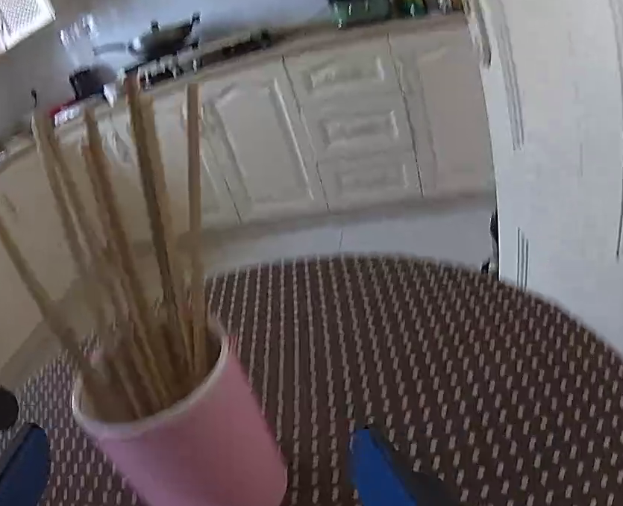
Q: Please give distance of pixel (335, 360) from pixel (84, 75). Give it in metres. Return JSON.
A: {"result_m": 2.39}
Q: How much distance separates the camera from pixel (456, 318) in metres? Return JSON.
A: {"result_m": 0.33}
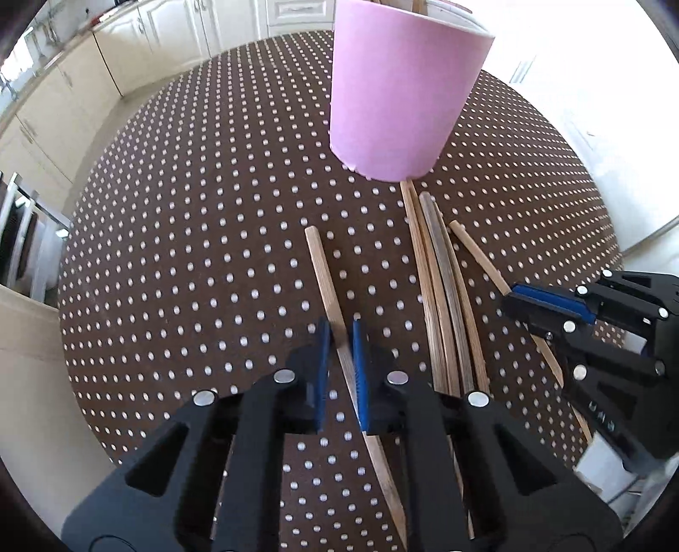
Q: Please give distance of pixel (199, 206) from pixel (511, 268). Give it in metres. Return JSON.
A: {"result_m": 0.21}
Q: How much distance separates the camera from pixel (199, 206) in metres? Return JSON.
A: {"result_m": 0.15}
